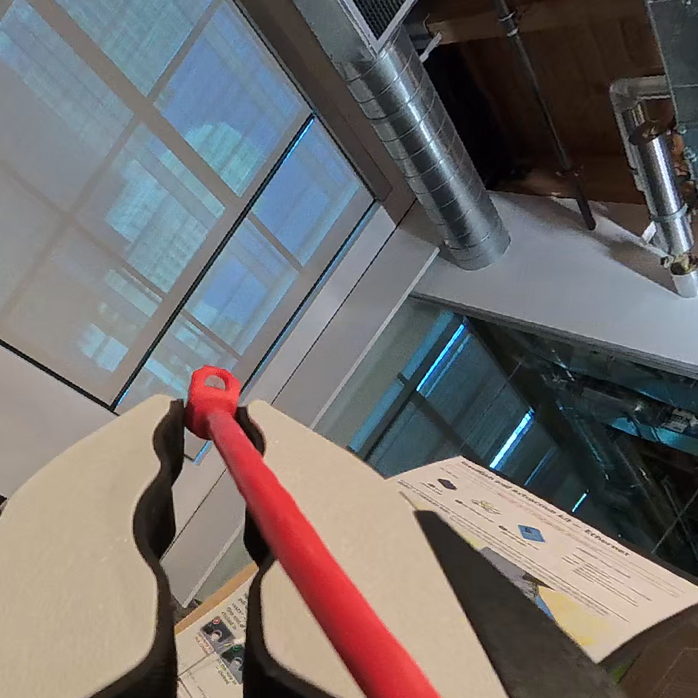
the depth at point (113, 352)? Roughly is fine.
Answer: 3.29 m.
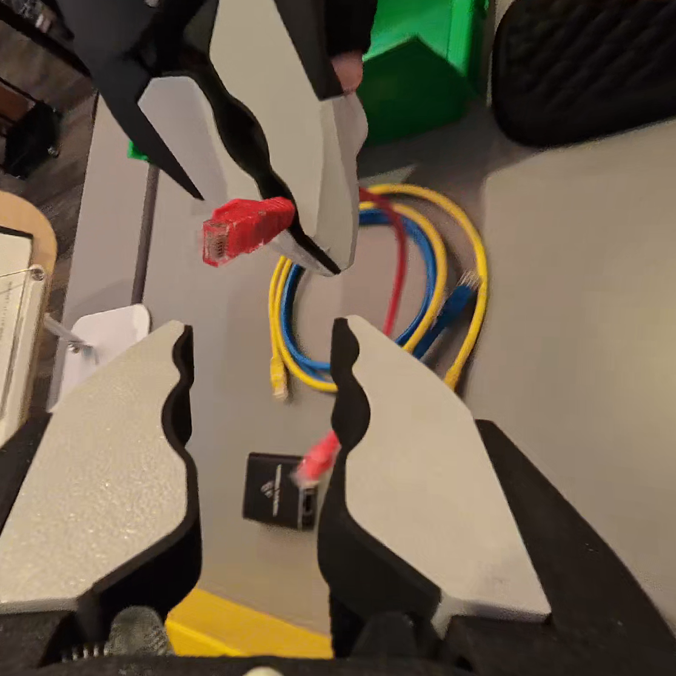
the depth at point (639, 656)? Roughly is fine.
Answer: 0.06 m.
